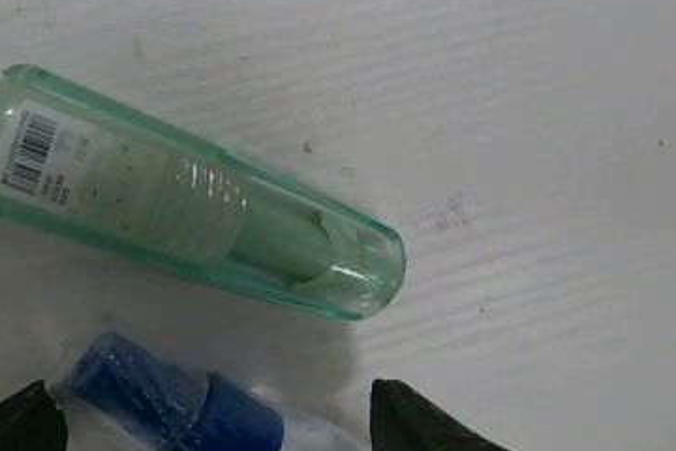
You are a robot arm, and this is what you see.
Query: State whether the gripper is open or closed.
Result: The gripper is open, with its two dark fingers spread apart.
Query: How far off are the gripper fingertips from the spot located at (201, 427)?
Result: About 0.010m.
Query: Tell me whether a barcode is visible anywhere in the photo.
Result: Yes, there is a barcode on a label at the left.
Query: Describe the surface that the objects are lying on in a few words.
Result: A white surface with small dark marks
